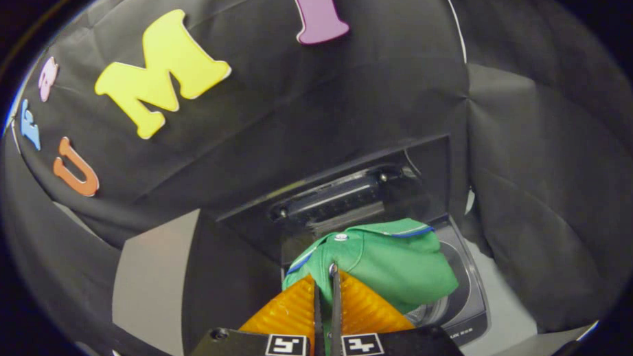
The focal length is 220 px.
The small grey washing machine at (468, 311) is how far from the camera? 226 millimeters
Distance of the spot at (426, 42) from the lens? 433 millimeters
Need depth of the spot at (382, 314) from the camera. 81 millimeters
